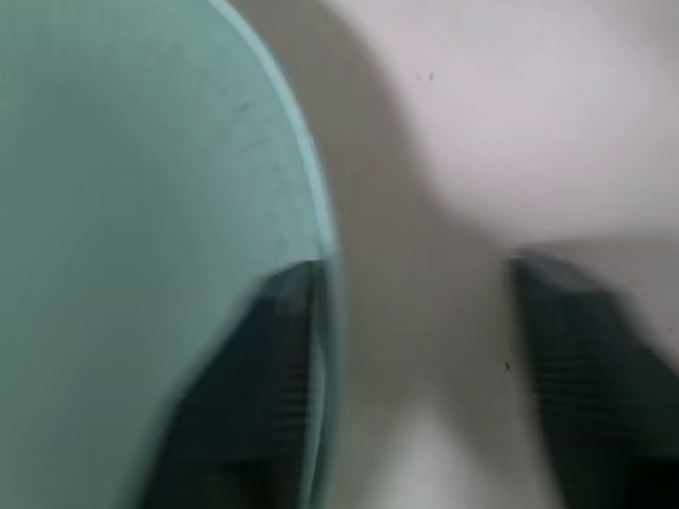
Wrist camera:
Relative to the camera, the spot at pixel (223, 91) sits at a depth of 12 centimeters.
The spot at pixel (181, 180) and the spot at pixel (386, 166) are 5 centimeters apart.
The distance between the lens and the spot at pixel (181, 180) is 13 centimeters.
